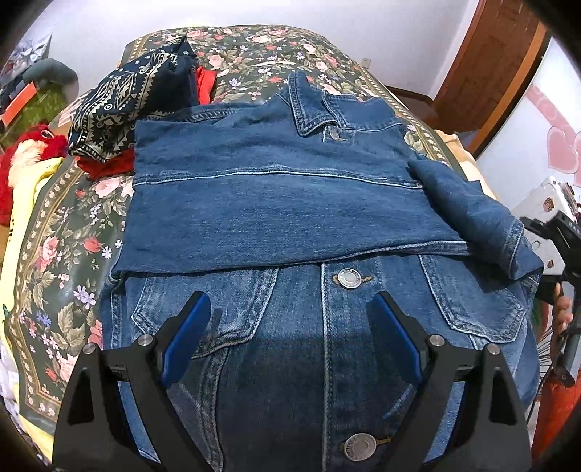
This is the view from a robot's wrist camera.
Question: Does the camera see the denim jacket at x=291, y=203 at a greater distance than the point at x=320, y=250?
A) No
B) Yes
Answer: B)

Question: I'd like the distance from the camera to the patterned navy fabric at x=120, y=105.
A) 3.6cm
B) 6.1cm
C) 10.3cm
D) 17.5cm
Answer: D)

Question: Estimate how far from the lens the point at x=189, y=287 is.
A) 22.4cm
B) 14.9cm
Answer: B)

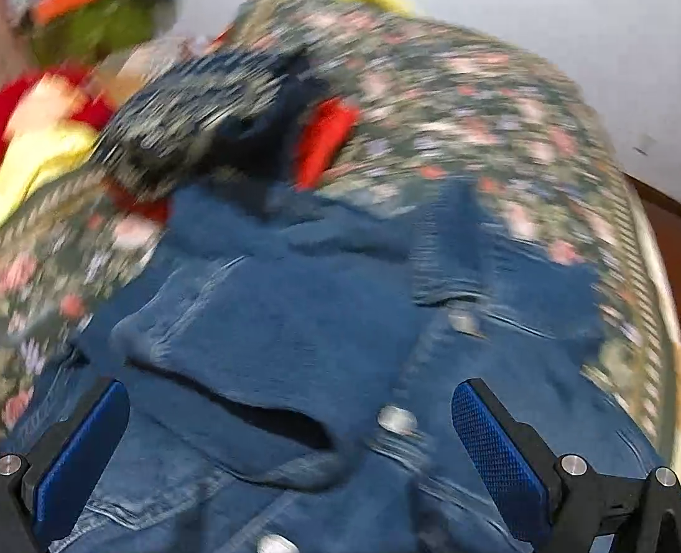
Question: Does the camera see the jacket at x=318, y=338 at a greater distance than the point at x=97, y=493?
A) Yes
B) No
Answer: A)

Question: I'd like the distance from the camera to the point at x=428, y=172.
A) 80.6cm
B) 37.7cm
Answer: B)

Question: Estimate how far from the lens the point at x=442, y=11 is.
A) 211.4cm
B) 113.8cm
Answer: B)

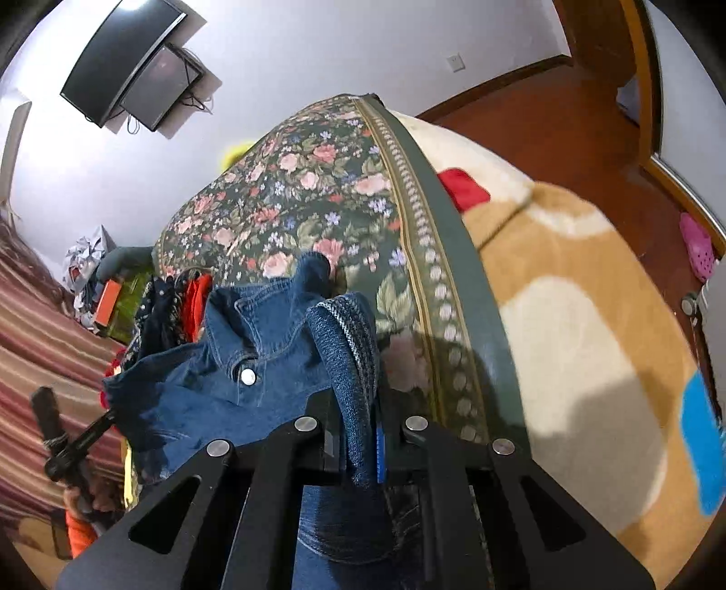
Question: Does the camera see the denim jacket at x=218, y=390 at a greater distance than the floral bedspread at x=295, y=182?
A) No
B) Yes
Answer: A)

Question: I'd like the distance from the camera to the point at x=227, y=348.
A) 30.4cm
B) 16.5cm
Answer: A)

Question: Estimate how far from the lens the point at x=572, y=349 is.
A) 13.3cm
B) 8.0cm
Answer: A)

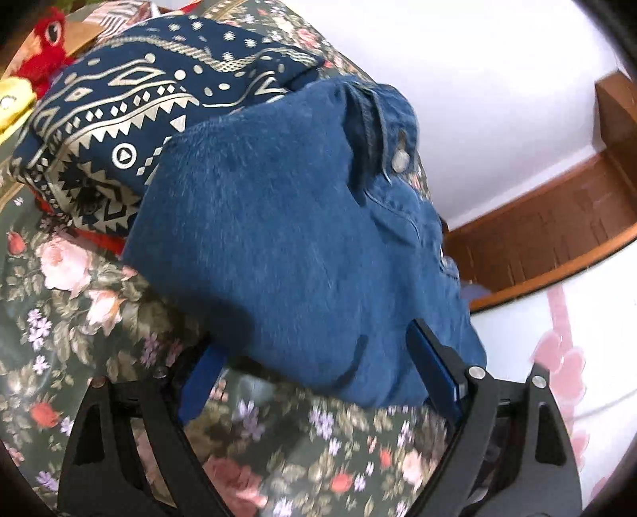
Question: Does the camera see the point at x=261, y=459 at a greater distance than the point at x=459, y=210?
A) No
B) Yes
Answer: A)

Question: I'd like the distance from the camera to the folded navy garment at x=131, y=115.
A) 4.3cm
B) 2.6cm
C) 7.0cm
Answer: C)

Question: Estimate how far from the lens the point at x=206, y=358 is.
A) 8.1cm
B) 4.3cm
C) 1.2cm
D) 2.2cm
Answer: A)

